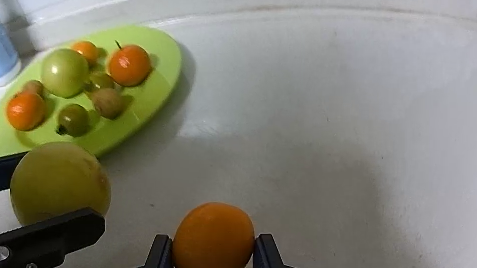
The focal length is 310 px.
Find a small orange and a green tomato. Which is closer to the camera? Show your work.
Small orange: at (212, 245), depth ≈ 10.8 cm
Green tomato: at (64, 69), depth ≈ 26.5 cm
Comparison: 10.8 < 26.5
Closer to the camera: small orange
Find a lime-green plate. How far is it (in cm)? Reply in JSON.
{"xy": [146, 98], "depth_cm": 25.4}
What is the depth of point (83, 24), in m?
0.376
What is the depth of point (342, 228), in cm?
17.5
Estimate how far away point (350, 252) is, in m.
0.165
